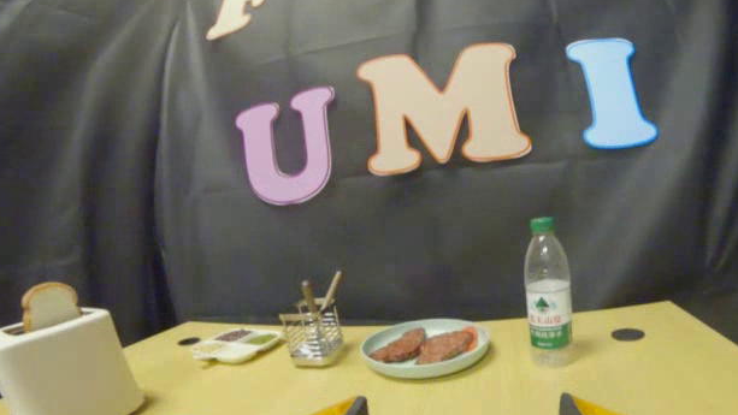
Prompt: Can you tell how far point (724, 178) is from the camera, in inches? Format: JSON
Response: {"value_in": 24.3}

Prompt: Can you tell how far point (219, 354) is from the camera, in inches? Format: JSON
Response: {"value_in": 26.6}

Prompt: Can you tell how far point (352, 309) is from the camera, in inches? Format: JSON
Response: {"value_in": 38.0}

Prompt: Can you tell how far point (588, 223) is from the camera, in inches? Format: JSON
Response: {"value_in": 30.0}

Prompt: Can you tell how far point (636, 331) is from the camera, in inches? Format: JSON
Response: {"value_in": 20.2}

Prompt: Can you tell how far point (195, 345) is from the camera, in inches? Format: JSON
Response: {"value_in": 28.7}

